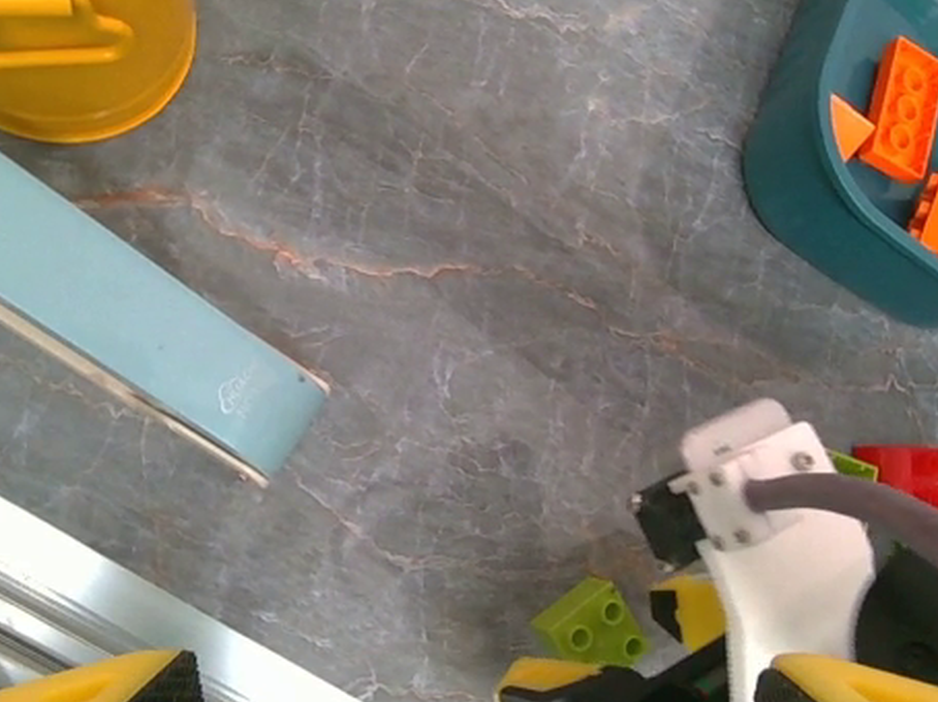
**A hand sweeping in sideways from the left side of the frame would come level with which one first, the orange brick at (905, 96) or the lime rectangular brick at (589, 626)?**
the lime rectangular brick

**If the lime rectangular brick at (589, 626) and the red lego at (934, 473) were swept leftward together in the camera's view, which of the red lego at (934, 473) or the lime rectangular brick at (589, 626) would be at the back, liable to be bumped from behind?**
the red lego

